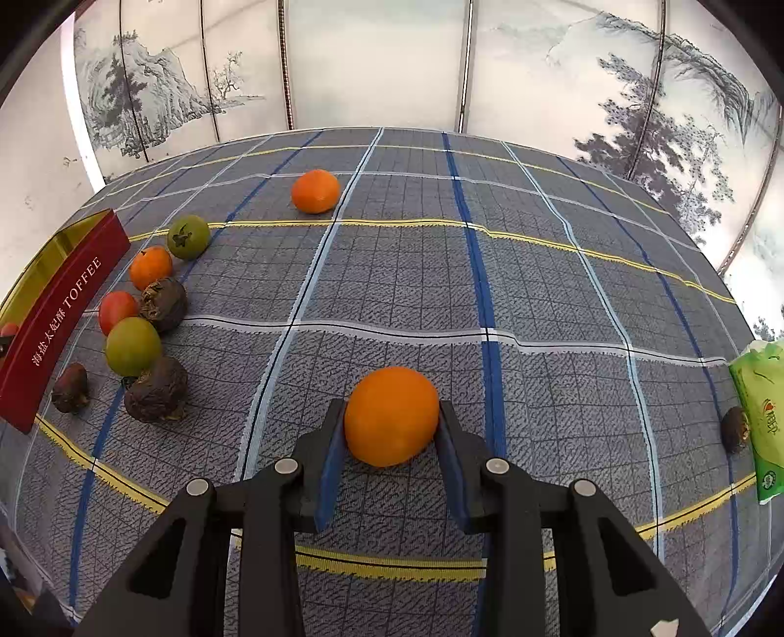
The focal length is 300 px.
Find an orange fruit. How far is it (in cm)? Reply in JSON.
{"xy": [390, 421], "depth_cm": 9.9}
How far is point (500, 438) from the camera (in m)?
0.12
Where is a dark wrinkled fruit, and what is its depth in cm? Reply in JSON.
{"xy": [156, 397], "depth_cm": 10.3}
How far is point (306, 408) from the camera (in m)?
0.13
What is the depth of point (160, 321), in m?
0.14
